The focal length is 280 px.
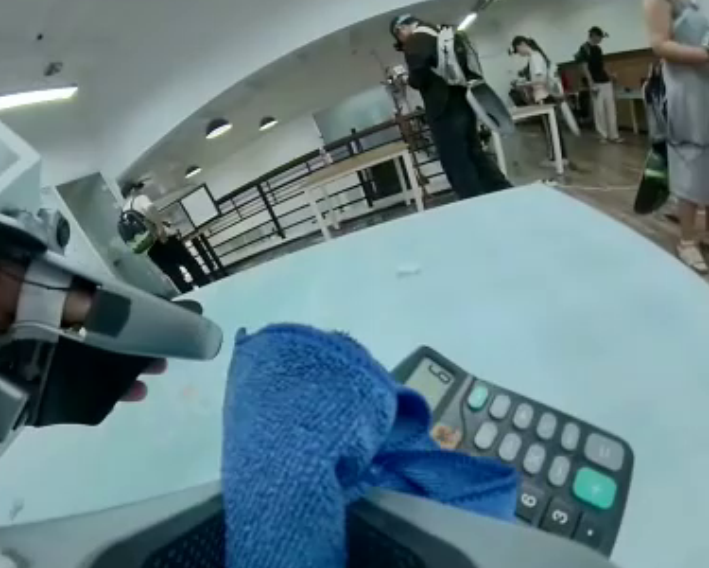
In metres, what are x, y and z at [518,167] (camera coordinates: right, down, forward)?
(2.084, -1.495, 3.476)

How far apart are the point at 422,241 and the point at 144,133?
4.322m

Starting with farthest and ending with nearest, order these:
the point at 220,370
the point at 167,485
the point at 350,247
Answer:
the point at 350,247, the point at 220,370, the point at 167,485

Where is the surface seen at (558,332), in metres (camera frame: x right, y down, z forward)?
(0.164, 0.032, 0.210)

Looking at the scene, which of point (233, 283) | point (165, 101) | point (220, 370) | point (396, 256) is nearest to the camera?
point (220, 370)

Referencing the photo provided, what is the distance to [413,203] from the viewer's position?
132.21 inches

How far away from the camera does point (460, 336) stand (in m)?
0.244

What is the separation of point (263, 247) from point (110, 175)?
102.02 inches

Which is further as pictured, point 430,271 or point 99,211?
point 99,211

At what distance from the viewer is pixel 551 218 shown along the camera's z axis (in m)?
0.390

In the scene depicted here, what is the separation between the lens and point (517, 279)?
0.290 m

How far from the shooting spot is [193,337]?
13.5cm

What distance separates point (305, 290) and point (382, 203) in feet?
11.185

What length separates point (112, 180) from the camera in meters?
3.240

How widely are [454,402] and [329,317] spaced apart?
0.191 m

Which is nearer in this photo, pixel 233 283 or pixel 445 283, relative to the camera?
pixel 445 283

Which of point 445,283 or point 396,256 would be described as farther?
point 396,256

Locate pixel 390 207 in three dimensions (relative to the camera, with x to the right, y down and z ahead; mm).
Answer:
(445, -932, 3561)

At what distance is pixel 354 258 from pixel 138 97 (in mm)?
4278

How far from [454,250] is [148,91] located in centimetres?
430.2

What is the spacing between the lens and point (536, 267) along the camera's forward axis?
0.297 meters

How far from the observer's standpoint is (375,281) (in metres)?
0.388

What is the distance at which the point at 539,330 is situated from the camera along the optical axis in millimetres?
219
